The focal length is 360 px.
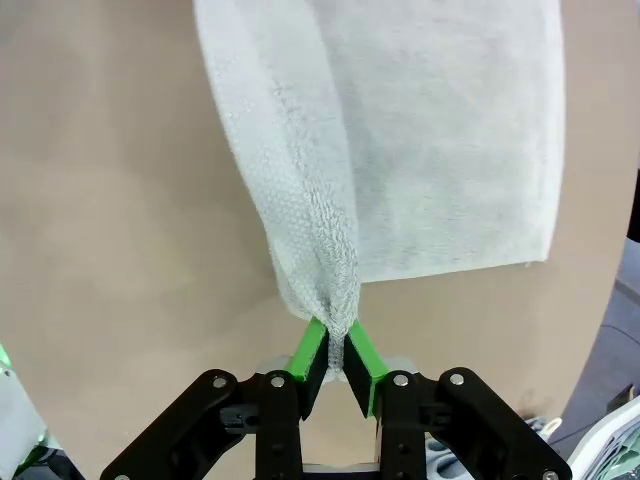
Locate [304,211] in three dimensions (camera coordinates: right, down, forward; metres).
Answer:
(-0.006, -0.013, 0.134)

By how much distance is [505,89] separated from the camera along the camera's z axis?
0.205 metres

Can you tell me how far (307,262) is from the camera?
5.46 inches

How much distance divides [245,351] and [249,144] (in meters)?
0.166

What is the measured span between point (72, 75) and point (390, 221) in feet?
0.737

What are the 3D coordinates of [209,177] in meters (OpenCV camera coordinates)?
(-0.065, -0.041, 0.204)

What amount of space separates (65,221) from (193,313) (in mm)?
109

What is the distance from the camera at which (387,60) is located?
0.629ft

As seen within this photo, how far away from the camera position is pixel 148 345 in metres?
0.240

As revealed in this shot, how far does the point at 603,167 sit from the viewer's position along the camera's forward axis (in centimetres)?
23.7

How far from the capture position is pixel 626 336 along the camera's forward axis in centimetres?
164.5

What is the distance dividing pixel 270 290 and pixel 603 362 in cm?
239.7

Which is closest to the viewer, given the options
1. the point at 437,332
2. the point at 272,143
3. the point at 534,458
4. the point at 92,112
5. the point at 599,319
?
the point at 534,458

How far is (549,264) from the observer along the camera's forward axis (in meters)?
0.262

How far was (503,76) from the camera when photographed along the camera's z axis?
202 mm

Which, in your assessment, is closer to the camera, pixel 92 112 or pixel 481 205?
pixel 92 112

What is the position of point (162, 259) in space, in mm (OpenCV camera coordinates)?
(-102, 8, 218)

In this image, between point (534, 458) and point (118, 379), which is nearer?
point (534, 458)

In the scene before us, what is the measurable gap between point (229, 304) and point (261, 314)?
0.023m

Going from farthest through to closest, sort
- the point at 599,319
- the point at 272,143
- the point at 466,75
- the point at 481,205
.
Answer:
the point at 599,319 → the point at 481,205 → the point at 466,75 → the point at 272,143

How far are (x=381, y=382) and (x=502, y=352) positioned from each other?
0.785 ft

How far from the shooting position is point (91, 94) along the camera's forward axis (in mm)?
174

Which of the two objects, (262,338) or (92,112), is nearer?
(92,112)
